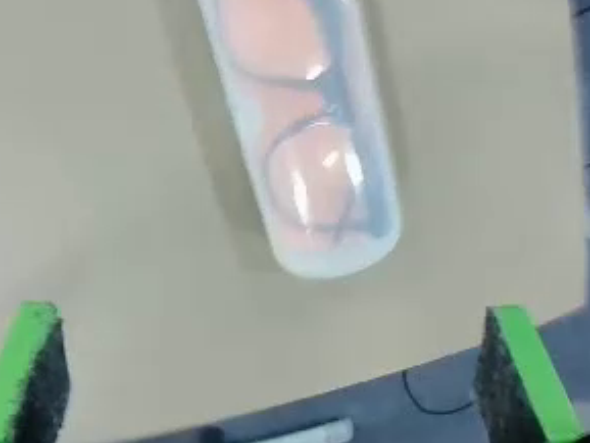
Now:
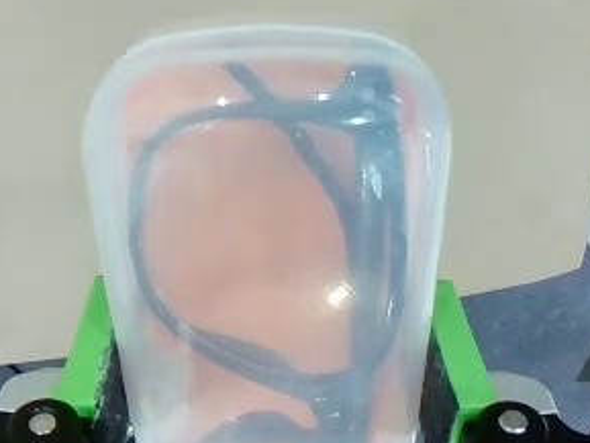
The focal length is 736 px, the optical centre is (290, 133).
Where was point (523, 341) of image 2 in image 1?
[575, 367]
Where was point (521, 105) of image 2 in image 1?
[481, 138]
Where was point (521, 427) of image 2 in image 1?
on the gripper
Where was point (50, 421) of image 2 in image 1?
on the gripper
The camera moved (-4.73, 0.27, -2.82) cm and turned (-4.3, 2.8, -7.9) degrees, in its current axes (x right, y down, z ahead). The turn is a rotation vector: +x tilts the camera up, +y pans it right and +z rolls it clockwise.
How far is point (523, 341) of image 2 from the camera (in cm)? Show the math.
Match in image 1: (575, 367)
Lens distortion: too large to triangulate
Estimated depth ≈ 167.3 cm
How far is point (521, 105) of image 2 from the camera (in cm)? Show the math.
Match in image 1: (481, 138)
Lens distortion: too large to triangulate
Estimated depth ≈ 38.0 cm
